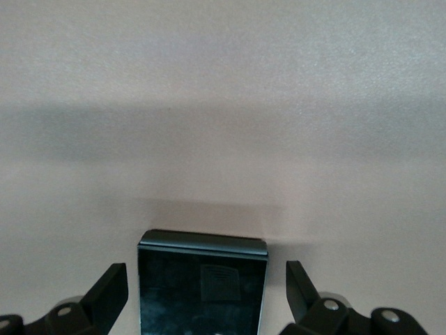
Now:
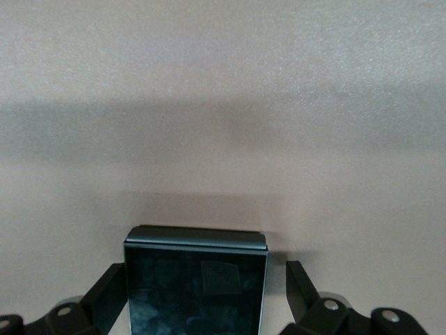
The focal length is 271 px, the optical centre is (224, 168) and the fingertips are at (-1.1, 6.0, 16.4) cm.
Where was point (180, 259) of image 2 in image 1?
[188, 261]
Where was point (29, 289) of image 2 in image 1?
[48, 285]
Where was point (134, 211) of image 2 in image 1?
[147, 216]
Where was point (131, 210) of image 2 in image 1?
[144, 215]
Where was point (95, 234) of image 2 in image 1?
[110, 236]
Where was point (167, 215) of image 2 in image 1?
[177, 221]
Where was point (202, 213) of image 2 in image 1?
[209, 220]
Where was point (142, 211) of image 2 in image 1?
[154, 217]
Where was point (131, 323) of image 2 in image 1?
[141, 319]
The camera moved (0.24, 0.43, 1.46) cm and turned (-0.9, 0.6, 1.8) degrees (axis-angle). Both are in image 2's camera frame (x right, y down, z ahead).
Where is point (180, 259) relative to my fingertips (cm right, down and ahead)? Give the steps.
In image 1: (188, 261)
Lens distortion: small
Without the rotation = (188, 261) rotated by (0.9, -0.6, -1.8) degrees = (188, 258)
Shift in x = 188 - 180 = 8 px, too small to triangulate
Estimated depth ~ 13.3 cm
Right of the camera = (x - centre x) * depth / focal length = (180 - 224) * 13.3 / 271 = -2.2 cm
Down from the camera = (y - centre y) * depth / focal length = (259 - 168) * 13.3 / 271 = 4.5 cm
From the fingertips = (right, down, depth) - fingertips = (-2.2, 4.5, 13.3) - (-1.1, 6.0, 16.4) = (-1.1, -1.5, -3.1) cm
Between the fingers? no
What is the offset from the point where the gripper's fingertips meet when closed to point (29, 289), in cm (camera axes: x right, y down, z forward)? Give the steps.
In image 1: (48, 285)
Lens distortion: small
Without the rotation = (48, 285) rotated by (0.9, -0.6, -1.8) degrees = (49, 286)
Shift in x = 49 - 29 = 20 px
Pixels from centre = 49 - 224 = -175 px
Depth = (focal length * move right - pixels from centre * move ahead) / shift = (271 * 0.24 - (-175) * 1.46) / 20 = (65.04 - (-255.5)) / 20 = 320.54 / 20 = 16.0 cm
Right of the camera ~ -11.7 cm
Down from the camera ~ 7.3 cm
From the fingertips = (right, down, depth) - fingertips = (-11.7, 7.3, 16.0) - (-1.1, 6.0, 16.4) = (-10.6, 1.3, -0.4) cm
Between the fingers? no
